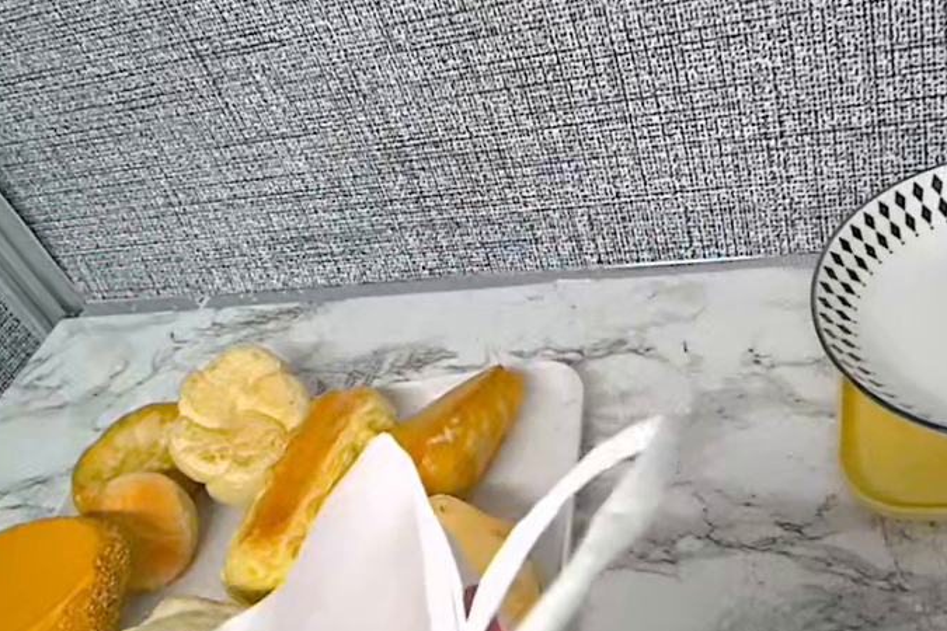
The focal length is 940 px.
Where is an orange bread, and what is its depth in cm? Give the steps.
Location: (333, 414)
Endpoints: (228, 586), (371, 388)
Span in pixels = sqrt((371 - 228)^2 + (586 - 388)^2) = 244 px
Physical span: about 13.9 cm
Depth = focal length * physical span / span in pixels = 940 * 13.9 / 244 = 53.5 cm
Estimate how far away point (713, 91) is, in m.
0.584
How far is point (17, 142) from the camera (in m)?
0.763
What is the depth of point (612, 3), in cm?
56.1
